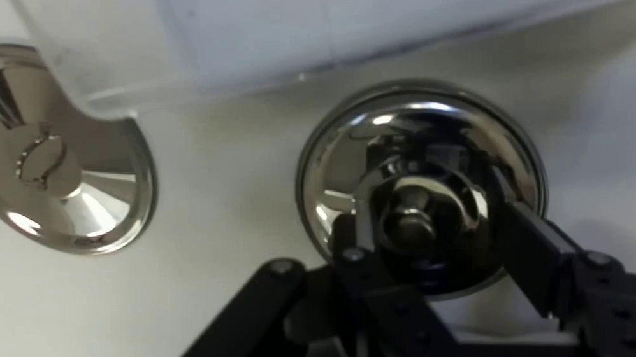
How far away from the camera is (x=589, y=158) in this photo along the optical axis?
0.16 metres

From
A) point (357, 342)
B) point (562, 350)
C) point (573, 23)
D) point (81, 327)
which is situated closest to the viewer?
point (562, 350)

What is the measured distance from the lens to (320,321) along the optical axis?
118mm

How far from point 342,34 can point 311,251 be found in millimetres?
96

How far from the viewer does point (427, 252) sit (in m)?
0.18

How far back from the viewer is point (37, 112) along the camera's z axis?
8.33 inches

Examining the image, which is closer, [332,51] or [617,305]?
[617,305]

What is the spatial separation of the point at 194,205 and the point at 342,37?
0.339ft

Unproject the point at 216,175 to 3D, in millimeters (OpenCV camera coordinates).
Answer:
(-43, -1, 204)

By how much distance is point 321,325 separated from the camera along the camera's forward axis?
0.12 metres

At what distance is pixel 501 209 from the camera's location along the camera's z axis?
0.16m

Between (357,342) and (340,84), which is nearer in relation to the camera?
(357,342)

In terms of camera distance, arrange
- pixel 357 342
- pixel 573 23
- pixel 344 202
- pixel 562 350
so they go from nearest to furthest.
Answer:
pixel 562 350 < pixel 357 342 < pixel 573 23 < pixel 344 202

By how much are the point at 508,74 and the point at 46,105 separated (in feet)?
0.62

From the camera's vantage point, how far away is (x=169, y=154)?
206mm

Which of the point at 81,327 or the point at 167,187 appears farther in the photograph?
the point at 81,327

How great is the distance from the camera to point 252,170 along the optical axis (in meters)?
0.20

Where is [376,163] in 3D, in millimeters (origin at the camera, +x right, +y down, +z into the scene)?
(22, -6, 173)

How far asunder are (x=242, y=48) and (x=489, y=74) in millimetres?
87

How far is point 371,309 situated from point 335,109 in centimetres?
9.2

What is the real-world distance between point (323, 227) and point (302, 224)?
0.043ft

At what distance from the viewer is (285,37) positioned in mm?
166

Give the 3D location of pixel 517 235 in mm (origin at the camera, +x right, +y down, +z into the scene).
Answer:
(65, 18, 148)
